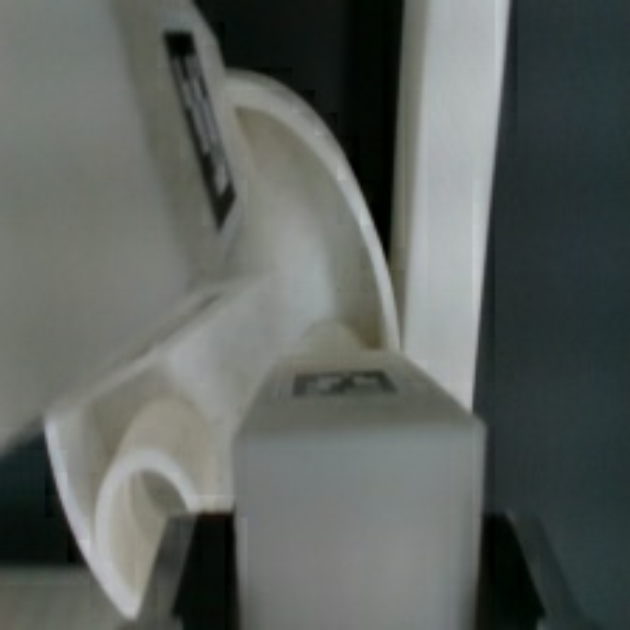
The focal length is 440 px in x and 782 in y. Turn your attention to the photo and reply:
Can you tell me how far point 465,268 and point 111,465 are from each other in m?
0.110

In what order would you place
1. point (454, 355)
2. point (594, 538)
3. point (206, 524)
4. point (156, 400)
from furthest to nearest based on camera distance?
point (594, 538)
point (156, 400)
point (454, 355)
point (206, 524)

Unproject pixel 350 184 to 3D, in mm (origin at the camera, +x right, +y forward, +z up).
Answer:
(8, 117, 19)

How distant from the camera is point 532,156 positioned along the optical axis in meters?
0.148

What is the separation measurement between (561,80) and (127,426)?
0.512 ft

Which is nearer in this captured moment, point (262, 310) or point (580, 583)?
point (262, 310)

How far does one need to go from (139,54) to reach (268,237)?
0.086m

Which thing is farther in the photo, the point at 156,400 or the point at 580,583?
the point at 580,583

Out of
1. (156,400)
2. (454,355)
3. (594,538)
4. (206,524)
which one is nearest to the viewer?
(206,524)

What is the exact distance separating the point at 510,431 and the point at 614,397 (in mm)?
38

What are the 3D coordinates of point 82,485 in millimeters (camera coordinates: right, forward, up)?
(-70, 132, -29)

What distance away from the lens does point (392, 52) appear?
0.459 ft

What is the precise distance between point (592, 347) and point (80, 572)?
19.3cm

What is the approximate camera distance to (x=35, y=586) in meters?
0.164

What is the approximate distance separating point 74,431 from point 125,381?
1.8 cm

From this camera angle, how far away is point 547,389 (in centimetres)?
16.1

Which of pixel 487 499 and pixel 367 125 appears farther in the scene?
pixel 487 499

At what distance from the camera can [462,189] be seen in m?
0.117

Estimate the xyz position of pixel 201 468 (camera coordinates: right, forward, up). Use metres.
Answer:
(-0.037, 0.138, -0.028)

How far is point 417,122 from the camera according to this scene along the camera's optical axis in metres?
0.114

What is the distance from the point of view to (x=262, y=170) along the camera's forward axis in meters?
0.135

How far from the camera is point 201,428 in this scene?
14.8 cm

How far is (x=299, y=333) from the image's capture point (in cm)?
14.5
